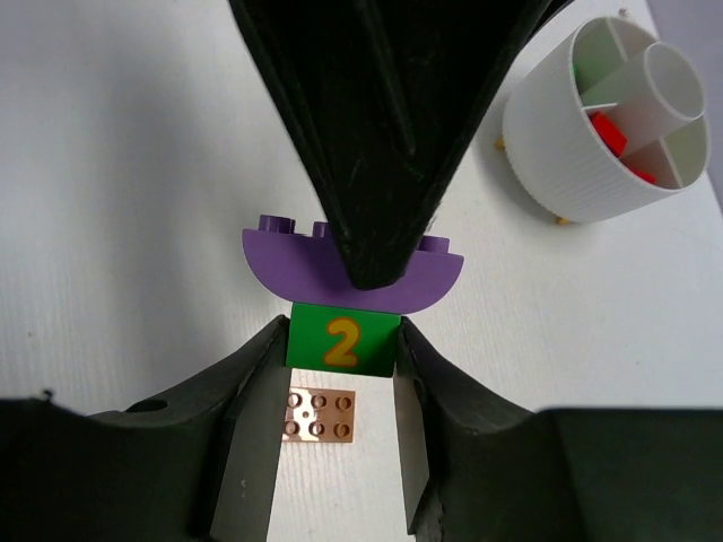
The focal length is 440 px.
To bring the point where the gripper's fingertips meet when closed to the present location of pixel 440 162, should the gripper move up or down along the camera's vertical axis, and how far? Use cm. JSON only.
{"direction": "up", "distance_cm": 4.2}

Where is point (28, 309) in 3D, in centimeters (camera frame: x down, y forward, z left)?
(1.7, 23.3, 17.8)

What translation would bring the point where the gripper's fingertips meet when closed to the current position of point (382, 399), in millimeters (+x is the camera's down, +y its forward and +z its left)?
(65, 148, -20)

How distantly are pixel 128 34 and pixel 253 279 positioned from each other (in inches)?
7.22

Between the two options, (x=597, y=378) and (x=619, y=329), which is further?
(x=619, y=329)

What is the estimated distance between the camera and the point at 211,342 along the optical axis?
0.27 meters

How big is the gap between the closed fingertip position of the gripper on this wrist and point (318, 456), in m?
0.16

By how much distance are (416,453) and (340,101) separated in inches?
2.96

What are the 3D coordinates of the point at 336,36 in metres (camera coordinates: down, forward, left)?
(-0.049, 0.090, 0.005)

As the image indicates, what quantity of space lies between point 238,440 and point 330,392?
0.20 metres

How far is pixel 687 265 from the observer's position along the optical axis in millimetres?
460

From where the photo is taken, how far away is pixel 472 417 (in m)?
0.07

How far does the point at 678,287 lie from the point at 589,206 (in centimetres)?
18.5

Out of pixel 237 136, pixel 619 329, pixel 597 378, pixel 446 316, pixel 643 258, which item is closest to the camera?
pixel 237 136

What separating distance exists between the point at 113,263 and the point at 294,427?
0.14 m

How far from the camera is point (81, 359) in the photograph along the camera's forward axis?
9.34 inches

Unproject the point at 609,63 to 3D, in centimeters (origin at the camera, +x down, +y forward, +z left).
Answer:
(-16.9, 34.6, -19.6)

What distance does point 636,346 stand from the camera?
0.40 m

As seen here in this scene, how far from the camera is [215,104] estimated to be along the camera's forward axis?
30.1 centimetres

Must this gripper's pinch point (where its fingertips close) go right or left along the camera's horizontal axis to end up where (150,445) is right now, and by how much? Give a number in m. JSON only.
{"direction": "left", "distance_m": 0.018}

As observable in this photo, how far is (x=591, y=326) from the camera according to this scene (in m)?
0.39

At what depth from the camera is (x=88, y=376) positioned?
0.776 feet

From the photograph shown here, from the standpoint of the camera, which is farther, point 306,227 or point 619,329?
point 619,329

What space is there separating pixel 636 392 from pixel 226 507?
415 millimetres

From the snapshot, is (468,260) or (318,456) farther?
(468,260)

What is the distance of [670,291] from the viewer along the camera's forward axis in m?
0.44

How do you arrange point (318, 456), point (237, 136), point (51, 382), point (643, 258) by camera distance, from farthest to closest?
point (643, 258)
point (237, 136)
point (318, 456)
point (51, 382)
